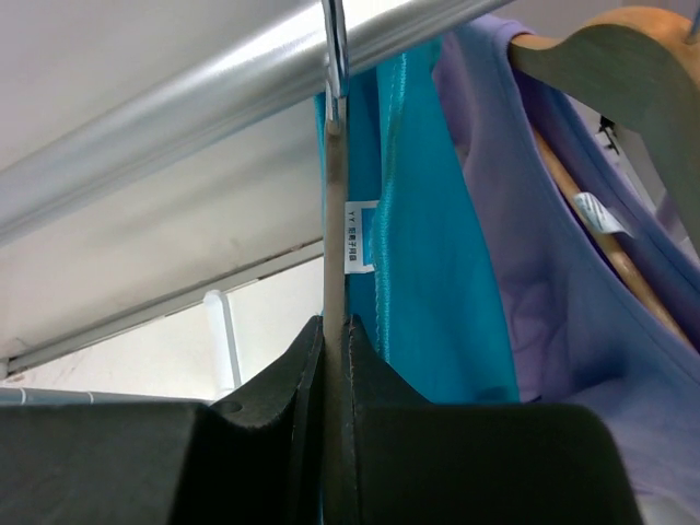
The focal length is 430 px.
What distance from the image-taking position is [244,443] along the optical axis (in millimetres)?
44

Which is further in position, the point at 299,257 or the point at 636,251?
the point at 299,257

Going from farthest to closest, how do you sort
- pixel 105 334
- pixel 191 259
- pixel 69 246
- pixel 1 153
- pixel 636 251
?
pixel 105 334 → pixel 191 259 → pixel 69 246 → pixel 1 153 → pixel 636 251

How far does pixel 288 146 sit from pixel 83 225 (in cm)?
28.5

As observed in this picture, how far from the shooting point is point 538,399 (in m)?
0.461

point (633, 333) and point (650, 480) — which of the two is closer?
point (633, 333)

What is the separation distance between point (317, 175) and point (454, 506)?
0.548 meters

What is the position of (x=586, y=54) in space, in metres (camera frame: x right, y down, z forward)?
(0.091, -0.082, 0.166)

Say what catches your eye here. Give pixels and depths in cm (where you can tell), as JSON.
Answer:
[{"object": "rail", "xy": [164, 120]}, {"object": "wooden hanger", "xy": [613, 54]}, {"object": "purple t-shirt", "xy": [525, 219], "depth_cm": 31.2}, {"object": "thin hanger", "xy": [331, 219]}]

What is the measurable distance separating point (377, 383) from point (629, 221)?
19.4cm

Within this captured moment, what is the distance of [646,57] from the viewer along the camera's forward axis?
138mm

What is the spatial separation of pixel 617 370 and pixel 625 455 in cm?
7.8

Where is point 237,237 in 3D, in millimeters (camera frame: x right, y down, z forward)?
(-172, -42, 651)

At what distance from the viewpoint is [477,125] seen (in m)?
0.301

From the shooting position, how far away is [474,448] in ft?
0.102

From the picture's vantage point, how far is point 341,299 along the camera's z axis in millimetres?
131

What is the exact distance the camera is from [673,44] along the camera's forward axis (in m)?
0.127

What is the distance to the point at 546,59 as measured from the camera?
0.656 feet
